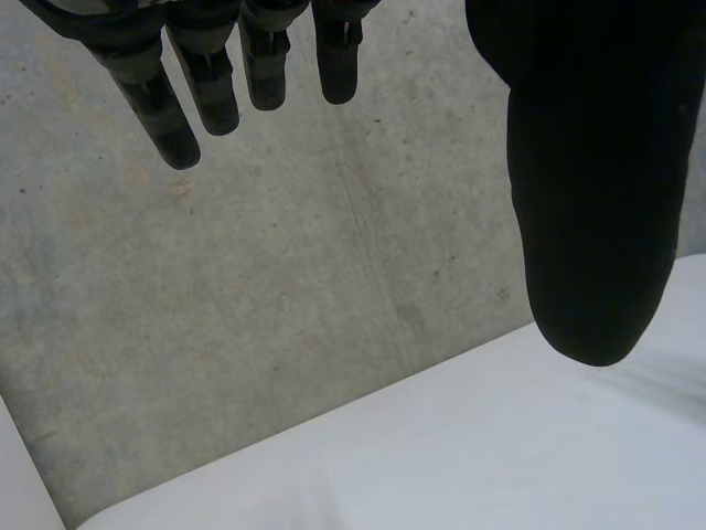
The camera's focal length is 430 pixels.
What is the depth value of the spot at column 372, row 468?
Approx. 53.0 cm
What's the z-distance of the spot at column 137, row 334 from the camera?
Approx. 63.7 cm
Let me know the depth of the spot at column 146, row 152.
Approx. 62.0 cm
Which is the more faraway one, the spot at column 621, row 425 or the spot at column 273, row 169?
The spot at column 273, row 169
